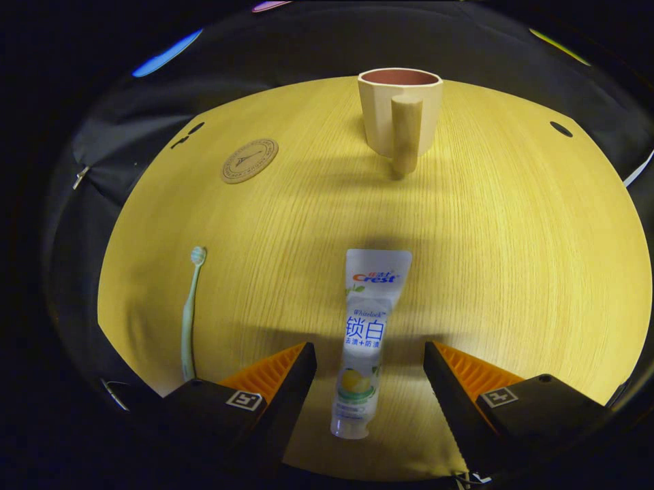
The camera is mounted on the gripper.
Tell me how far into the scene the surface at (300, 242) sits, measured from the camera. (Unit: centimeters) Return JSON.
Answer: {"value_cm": 20.5}
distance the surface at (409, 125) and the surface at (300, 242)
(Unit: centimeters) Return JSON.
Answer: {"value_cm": 14.5}
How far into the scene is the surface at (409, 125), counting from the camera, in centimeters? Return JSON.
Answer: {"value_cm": 12.0}
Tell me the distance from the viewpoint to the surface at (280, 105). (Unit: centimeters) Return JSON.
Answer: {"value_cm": 36.0}
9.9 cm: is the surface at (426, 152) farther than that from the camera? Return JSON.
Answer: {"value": true}
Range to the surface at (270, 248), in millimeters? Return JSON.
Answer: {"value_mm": 211}
